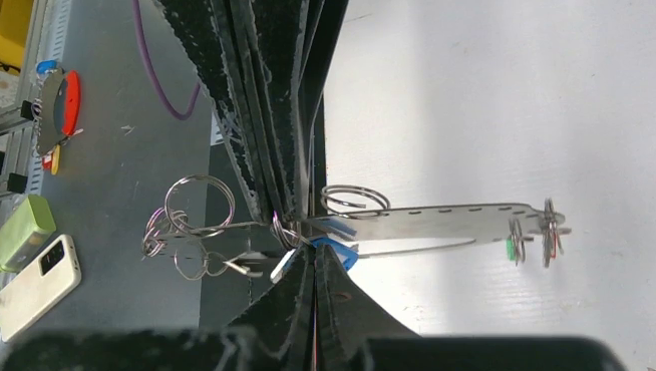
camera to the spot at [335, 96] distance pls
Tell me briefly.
The spot at [335, 96] sits 45.4 centimetres from the camera.
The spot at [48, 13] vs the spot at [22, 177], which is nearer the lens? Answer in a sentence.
Of the spot at [48, 13] and the spot at [22, 177], the shallower in depth is the spot at [22, 177].
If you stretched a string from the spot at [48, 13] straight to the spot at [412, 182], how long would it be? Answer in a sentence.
The straight-line distance between the spot at [48, 13] and the spot at [412, 182] is 76.1 centimetres.
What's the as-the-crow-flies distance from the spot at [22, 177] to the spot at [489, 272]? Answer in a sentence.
A string stretched from the spot at [22, 177] to the spot at [489, 272] would measure 69.4 centimetres.
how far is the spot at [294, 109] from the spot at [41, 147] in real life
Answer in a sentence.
Going straight from the spot at [41, 147] to the spot at [294, 109] covers 70.5 centimetres.
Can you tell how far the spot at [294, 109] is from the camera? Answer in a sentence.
The image puts the spot at [294, 109] at a depth of 11.0 centimetres.
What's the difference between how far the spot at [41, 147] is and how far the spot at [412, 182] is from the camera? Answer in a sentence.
Along the depth axis, the spot at [41, 147] lies beyond the spot at [412, 182] by 27.1 centimetres.
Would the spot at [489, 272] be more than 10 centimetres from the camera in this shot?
Yes
